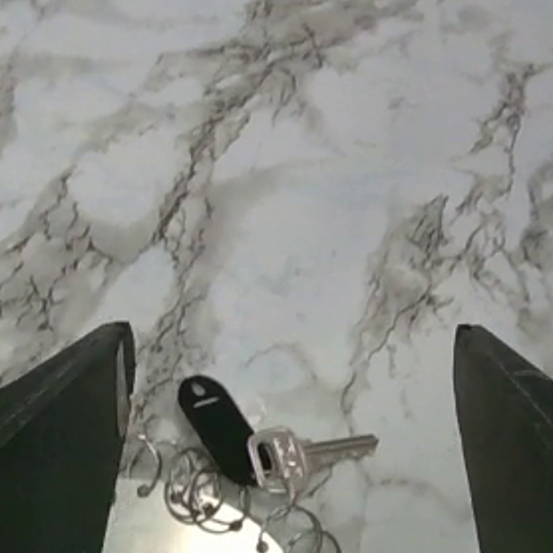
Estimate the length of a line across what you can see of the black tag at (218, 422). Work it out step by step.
Real size ≈ 4.6 cm
Edges: (190, 378), (255, 480)
Size in the image = √((255 - 190)² + (480 - 378)²) = 121 px
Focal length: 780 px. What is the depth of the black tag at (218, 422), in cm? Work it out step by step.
Depth = focal length · real size / size in the image = 780 · 4.6 / 121 = 29.7 cm
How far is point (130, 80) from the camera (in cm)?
39.3
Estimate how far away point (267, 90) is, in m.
0.413
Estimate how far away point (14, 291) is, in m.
0.306
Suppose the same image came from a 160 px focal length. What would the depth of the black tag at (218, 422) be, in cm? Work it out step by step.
Depth = focal length · real size / size in the image = 160 · 4.6 / 121 = 6.1 cm
